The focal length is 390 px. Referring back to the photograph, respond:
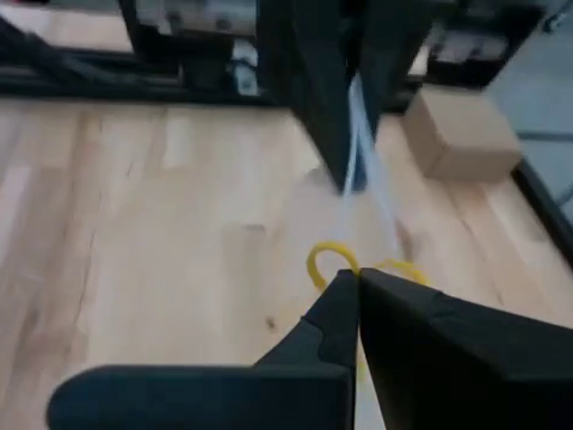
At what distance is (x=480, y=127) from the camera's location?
0.430 m

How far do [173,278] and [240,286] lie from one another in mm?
53

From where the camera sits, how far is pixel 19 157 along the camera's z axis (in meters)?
0.373

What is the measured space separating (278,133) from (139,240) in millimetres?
196

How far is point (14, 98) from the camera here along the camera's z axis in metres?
0.418

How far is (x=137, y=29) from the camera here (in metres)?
0.173

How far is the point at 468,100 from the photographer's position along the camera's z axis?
457 millimetres

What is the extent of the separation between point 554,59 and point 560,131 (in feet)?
2.862

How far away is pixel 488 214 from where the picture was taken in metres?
0.416

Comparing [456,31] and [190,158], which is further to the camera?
[190,158]

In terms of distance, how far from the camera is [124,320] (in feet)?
0.963

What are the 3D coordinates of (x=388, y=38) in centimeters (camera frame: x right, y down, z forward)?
(4.2, -7.3, 15.6)

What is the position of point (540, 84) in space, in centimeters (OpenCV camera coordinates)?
(151.1, -78.1, 217.5)

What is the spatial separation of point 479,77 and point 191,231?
25.5cm

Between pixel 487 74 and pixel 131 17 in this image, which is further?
pixel 487 74

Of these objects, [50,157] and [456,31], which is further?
[50,157]

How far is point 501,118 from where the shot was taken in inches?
17.56
